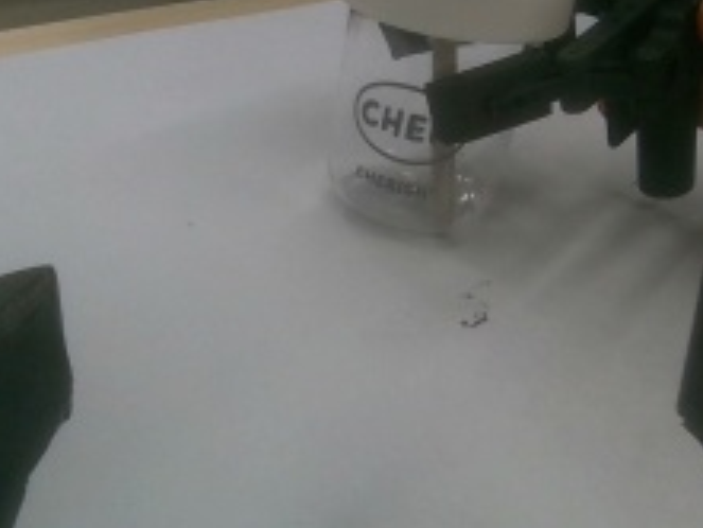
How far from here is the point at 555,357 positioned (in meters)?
0.239

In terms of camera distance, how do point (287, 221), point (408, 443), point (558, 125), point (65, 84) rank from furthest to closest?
point (558, 125) > point (65, 84) > point (287, 221) > point (408, 443)

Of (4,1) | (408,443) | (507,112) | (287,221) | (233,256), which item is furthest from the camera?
(4,1)

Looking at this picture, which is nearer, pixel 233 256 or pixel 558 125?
pixel 233 256

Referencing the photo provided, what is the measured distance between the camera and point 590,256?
29.3 centimetres

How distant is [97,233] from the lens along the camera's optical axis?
25.9cm

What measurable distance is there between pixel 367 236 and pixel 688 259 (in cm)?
13.8

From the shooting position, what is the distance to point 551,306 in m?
0.262

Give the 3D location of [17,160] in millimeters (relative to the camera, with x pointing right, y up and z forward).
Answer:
(-147, 45, 292)

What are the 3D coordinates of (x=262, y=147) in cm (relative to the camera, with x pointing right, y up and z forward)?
(-4.3, 5.6, 33.0)

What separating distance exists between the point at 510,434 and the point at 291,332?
75mm

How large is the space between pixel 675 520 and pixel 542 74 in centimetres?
13.8

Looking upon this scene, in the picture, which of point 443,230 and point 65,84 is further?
point 65,84

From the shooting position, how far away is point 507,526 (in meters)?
0.183

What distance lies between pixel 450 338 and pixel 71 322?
0.126m

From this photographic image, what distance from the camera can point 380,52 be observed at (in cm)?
23.7

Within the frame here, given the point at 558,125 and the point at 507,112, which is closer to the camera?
the point at 507,112

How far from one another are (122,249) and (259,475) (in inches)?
4.36

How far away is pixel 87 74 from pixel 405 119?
8.46 inches

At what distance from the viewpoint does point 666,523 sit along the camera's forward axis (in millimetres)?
192

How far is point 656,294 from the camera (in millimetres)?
278

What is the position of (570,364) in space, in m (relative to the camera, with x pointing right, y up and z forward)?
(0.073, -0.033, 0.237)

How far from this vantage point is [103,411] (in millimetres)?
192
